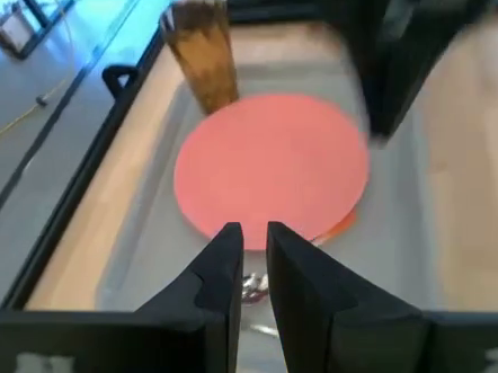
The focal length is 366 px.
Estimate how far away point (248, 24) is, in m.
0.717
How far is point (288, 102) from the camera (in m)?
0.536
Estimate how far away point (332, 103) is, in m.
0.532
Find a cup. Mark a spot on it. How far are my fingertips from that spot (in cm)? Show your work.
Where the fingertips would meet: pixel (251, 240), depth ≈ 11.0 cm
Cup: pixel (202, 49), depth ≈ 46.5 cm
Ahead = object depth - fingertip depth = 46.5 - 11.0 = 35.5 cm
Right of the fingertips ≈ -3.0 cm
Down from the fingertips ≈ -18.2 cm
Distance = √(ahead² + right² + down²) = √(35.5² + (-3.0)² + (-18.2)²) = 40.0 cm
